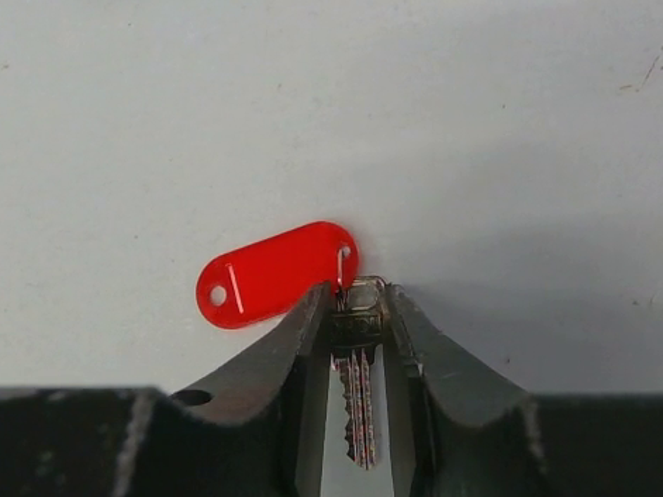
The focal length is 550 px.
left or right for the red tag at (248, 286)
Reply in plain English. With the gripper as reference, the red tag at (248, 286) sits to the left.
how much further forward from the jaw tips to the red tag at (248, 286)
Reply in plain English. The remaining forward travel before the fingers are even with the red tag at (248, 286) is 0.2 in.
